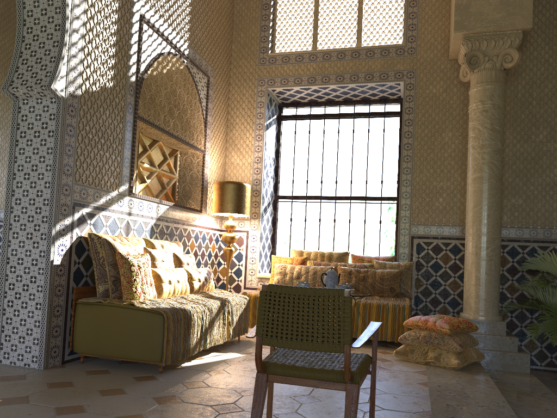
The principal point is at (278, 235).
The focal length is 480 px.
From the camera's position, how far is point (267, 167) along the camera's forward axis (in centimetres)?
1046

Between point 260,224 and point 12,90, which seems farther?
point 260,224

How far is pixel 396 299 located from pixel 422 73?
445 cm

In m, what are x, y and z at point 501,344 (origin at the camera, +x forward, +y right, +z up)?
(7.67, 3.55, -1.72)

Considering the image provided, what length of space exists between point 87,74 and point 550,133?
775cm

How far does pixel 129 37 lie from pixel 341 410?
5682 millimetres

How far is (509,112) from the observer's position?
29.2 ft

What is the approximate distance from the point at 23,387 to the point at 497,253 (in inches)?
280

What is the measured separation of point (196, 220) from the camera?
9099mm

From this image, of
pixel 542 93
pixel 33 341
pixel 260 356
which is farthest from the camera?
pixel 542 93

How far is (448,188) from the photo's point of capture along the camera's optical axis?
29.9 ft

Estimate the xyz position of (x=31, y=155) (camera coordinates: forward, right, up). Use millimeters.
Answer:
(5613, -2881, 938)

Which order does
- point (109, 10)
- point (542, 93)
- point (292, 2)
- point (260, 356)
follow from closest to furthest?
point (260, 356)
point (109, 10)
point (542, 93)
point (292, 2)

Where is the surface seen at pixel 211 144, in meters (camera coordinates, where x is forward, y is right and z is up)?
(9.66, -1.34, 1.83)

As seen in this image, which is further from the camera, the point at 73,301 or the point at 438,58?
the point at 438,58

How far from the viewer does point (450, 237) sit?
29.7 ft

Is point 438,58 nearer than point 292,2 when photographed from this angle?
Yes

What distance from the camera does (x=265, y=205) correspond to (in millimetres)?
10373

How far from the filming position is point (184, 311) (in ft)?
19.3

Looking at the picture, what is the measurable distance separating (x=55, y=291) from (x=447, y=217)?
22.4 feet

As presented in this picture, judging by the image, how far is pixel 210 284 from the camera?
7.84m

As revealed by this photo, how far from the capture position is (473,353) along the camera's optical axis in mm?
6988

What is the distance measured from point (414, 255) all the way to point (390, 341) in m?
1.72
